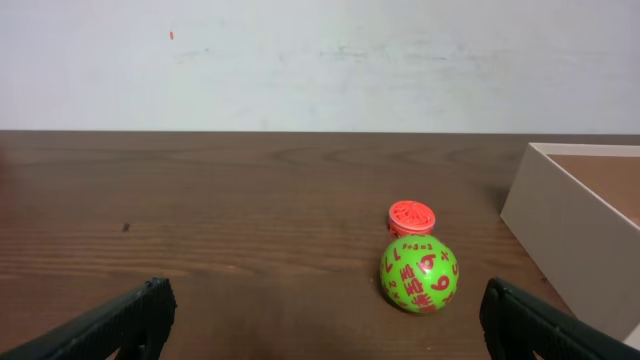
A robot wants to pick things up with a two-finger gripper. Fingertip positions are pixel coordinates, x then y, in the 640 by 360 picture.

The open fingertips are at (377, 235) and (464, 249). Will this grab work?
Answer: No

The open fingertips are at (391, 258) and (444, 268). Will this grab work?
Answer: No

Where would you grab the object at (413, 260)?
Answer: [[378, 249], [464, 297]]

